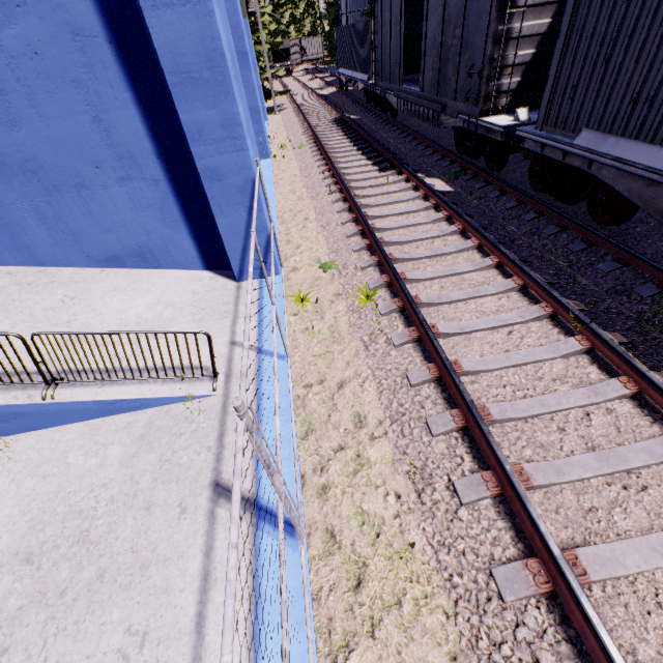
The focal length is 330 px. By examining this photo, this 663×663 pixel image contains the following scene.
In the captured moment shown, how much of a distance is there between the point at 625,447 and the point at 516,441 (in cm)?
103

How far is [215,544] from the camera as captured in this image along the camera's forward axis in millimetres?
3291

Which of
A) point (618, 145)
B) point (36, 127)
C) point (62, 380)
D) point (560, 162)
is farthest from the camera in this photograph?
point (560, 162)

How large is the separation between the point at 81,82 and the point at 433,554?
7.72 m

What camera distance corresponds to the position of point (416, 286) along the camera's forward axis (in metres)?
6.09

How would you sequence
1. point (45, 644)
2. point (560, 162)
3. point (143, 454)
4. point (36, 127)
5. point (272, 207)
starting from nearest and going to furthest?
point (45, 644) → point (143, 454) → point (36, 127) → point (560, 162) → point (272, 207)

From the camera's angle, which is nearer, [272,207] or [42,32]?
[42,32]

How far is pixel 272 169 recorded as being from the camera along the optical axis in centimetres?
1338

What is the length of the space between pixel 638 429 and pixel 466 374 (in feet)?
5.98

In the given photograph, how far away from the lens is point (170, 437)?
4.29 metres

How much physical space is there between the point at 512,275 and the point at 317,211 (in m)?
5.59

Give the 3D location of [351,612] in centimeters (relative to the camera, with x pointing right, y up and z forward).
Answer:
(17, -239, 282)

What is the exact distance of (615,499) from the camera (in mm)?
3166

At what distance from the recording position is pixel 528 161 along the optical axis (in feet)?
34.1

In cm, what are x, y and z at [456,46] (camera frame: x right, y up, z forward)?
(352, 806, 936)

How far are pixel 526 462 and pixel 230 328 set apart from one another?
15.5 feet

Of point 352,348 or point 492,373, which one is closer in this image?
point 492,373

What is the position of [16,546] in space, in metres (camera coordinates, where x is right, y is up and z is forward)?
(-3.32, -2.26, 3.49)

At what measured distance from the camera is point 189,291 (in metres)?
6.57

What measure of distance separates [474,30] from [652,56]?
5.03 meters

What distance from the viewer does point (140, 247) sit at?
22.0ft

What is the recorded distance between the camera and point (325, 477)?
12.2 ft

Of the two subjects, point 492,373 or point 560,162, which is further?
point 560,162
